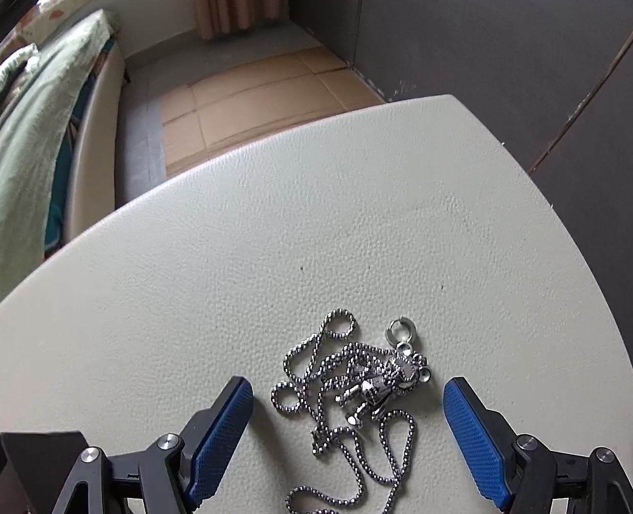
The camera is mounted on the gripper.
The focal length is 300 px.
Q: Say the depth of the cream table at (247, 255).
A: Its depth is about 13.9 centimeters.
Q: Quick one: depth of point (471, 133)?
A: Depth: 17.1 centimeters.
Q: Is point (275, 127) more distant from the camera than 200 centimeters? Return a boolean.
A: false
Q: So how far away from us is point (441, 346) in this picture?
A: Close to 11.8 centimeters.
Q: How much distance separates the camera from point (478, 315)?
A: I'd say 12.2 centimeters.
Q: depth from camera for point (402, 183)
A: I'd say 15.3 centimeters.
Q: Of point (322, 420) and point (376, 155), which lies nearer to the camera?
A: point (322, 420)
Q: So how far is the cream table at (247, 255) from point (376, 155)?
A: Approximately 9.0 centimeters.
